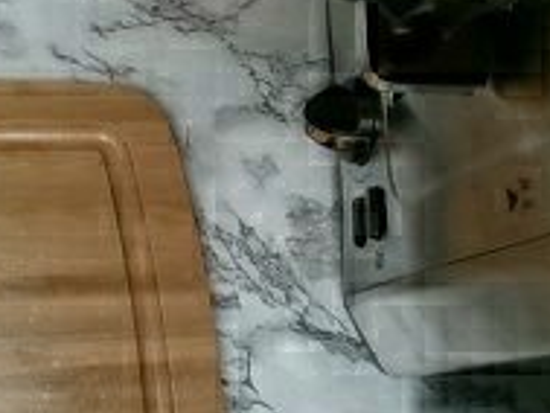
Prompt: How far off is the point at <283, 170> from whoever took this picture?
Response: About 0.333 meters from the camera.

Prompt: In this photo, does the point at <330, 237> lie less than 0.2 meters from the point the shot was taken from? (Y/N)
Response: N

Prompt: I want to know how far the point at <94, 132> is from the camera.
Response: About 0.303 meters from the camera.

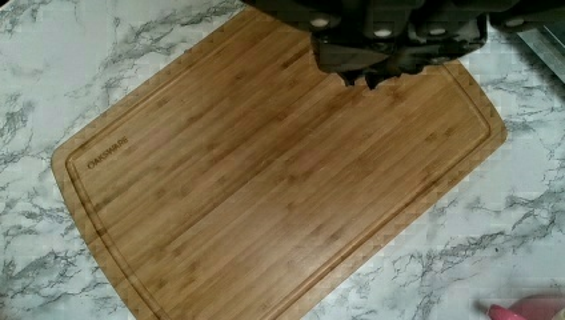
Prompt: How far off is the point at <95, 132> from whoever took this picture?
Response: About 0.444 meters from the camera.

Prompt: In this photo, does the point at <396, 267> lie less than 0.9 meters from the point the shot was taken from? (Y/N)
Response: Y

Prompt: I want to know how far the point at <145, 286> is from the camera.
Response: About 0.405 meters from the camera.

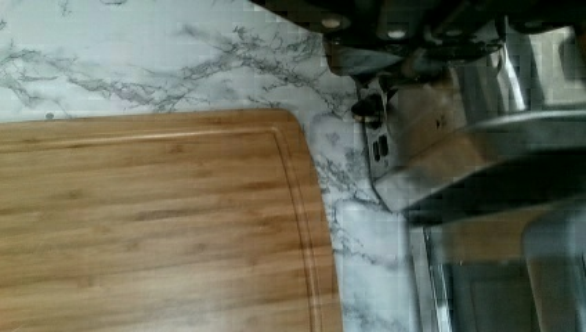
Prompt: How far off is the point at <93, 271> from whoever took this picture?
Response: About 0.316 meters from the camera.

Prompt: In this photo, does the point at <386, 181> lie less than 0.2 meters from the point the shot was taken from? (Y/N)
Response: N

Prompt: I want to know how far the point at <347, 144> is from the camera.
Response: About 0.398 meters from the camera.

